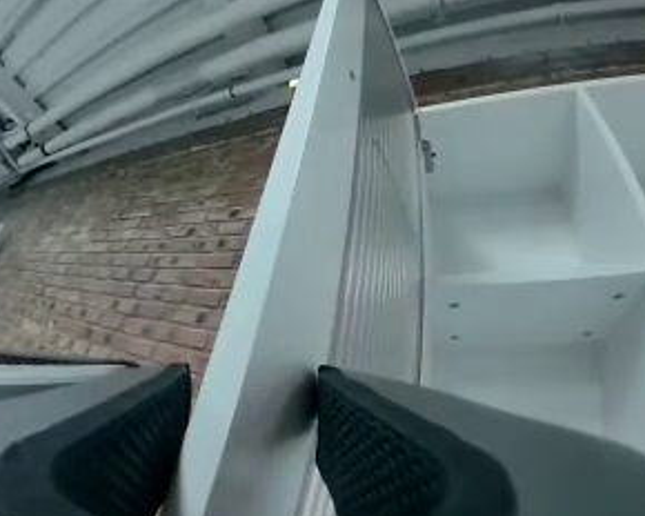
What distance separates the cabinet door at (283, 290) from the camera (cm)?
10.8 centimetres

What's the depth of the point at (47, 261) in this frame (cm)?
134.0 centimetres

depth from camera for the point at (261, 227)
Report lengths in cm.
11.0 centimetres

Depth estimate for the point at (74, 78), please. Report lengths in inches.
63.9 inches

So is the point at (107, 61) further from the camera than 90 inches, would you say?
nope

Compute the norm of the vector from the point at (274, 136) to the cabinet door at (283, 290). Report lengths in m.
1.210 metres

